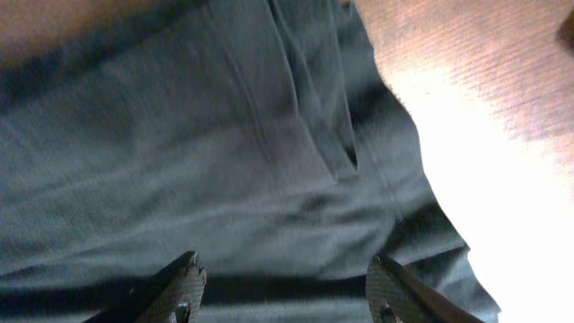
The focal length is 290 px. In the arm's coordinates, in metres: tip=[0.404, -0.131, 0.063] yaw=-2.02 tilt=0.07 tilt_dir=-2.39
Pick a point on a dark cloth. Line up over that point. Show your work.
Dark cloth: at (208, 131)
Where the gripper would land: (277, 173)
Offset right in the picture ≈ -0.033 m
Offset up in the picture ≈ 0.023 m
Picture right, in the arm's axes = (cos(yaw), sin(yaw)) = (cos(-2.02), sin(-2.02)) = (-0.434, -0.901)
Picture up, in the arm's axes = (-sin(yaw), cos(yaw)) = (0.901, -0.434)
Move = offset right * picture right + offset up * picture up = -0.033 * (-0.434, -0.901) + 0.023 * (0.901, -0.434) = (0.035, 0.020) m
Target = tip + move = (0.404, -0.131) + (0.035, 0.020) = (0.439, -0.111) m
Distance to move = sqrt(0.035^2 + 0.020^2) = 0.040 m
Lined up to begin with (within 0.02 m)? 0.040 >= 0.02, so no
